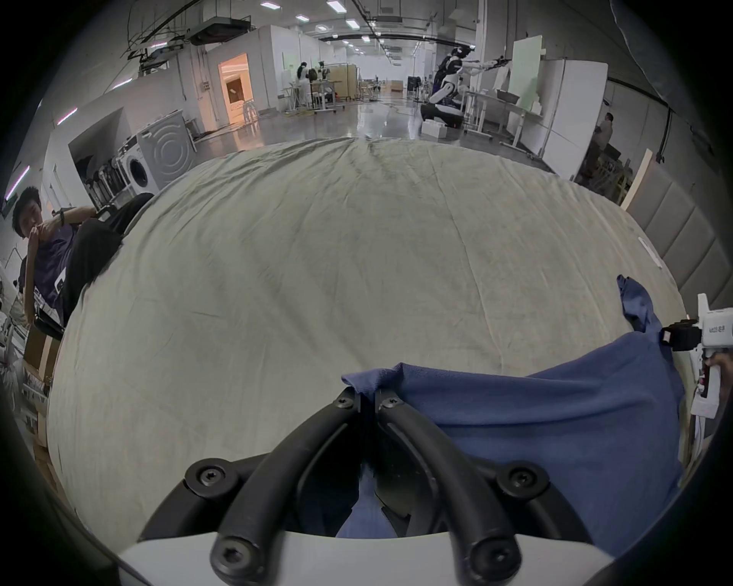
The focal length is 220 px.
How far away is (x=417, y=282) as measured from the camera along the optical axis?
0.228 m

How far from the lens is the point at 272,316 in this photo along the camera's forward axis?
204 mm

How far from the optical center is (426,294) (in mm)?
218

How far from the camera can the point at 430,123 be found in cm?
212.2

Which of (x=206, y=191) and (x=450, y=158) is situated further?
(x=450, y=158)

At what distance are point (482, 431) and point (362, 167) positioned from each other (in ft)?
1.566

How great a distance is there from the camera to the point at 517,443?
116mm

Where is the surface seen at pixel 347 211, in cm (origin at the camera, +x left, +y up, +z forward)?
(2.8, 12.2, 30.7)

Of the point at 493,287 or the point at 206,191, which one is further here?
the point at 206,191

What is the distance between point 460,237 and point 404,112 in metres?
4.806

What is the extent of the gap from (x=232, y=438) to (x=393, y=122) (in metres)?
3.933

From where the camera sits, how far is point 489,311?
0.672 feet

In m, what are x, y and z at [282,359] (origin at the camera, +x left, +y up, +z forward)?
(0.075, -0.058, 0.178)

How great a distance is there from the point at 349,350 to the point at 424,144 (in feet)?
2.090

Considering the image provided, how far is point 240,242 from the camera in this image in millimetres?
273

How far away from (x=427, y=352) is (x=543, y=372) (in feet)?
0.402

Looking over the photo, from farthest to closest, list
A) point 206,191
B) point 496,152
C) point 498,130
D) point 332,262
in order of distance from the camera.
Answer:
point 498,130
point 496,152
point 206,191
point 332,262

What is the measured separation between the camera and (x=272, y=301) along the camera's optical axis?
0.214 metres

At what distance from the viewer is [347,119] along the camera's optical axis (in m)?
2.979

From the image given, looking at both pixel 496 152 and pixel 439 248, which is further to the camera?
pixel 496 152

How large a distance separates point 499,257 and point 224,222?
0.429 meters

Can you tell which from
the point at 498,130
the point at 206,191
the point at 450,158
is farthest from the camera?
the point at 498,130

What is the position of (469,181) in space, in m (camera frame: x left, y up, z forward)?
(-0.216, 0.239, 0.387)
